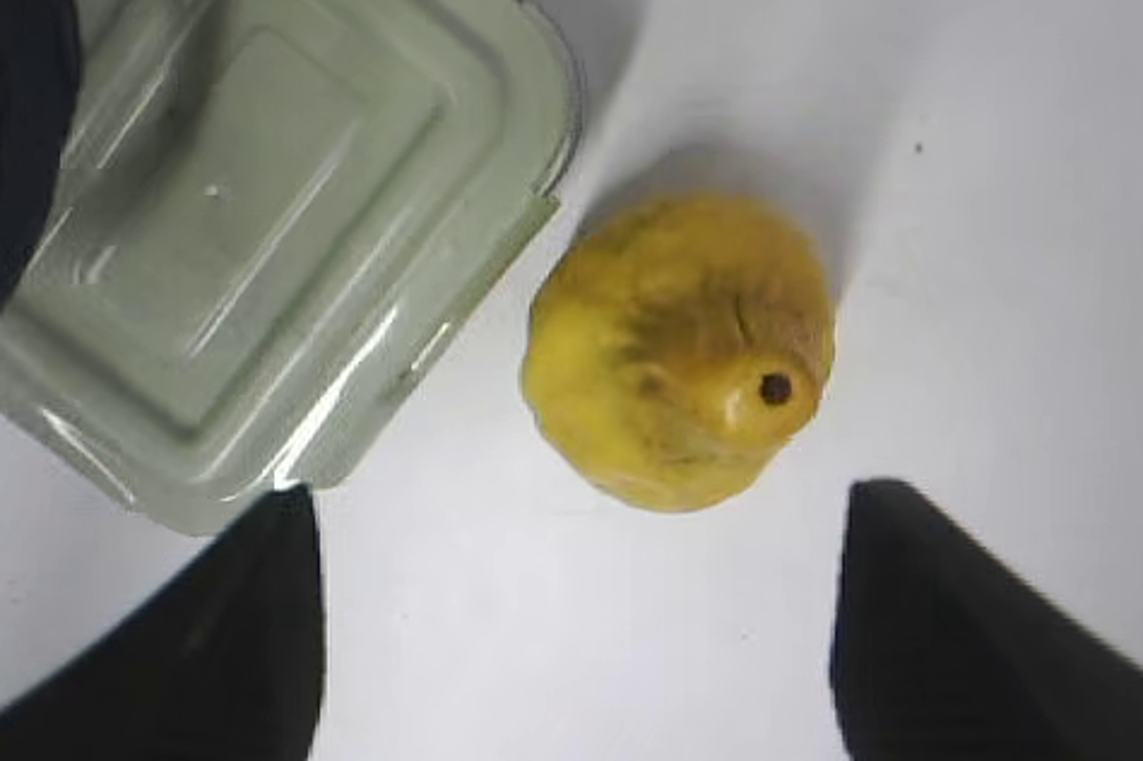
If the arm must approach the sage-green lunch box lid from the side without crossing over the yellow pear in the image, should it come from the right or left?
left

Suppose a robot must pull the sage-green lunch box lid, not push it, so it ends up further off-centre in the image. Which side of the sage-green lunch box lid should the gripper hold, left or right?
left

Working up from the photo's lower edge, would the sage-green lunch box lid be met sooner than the yellow pear?
no

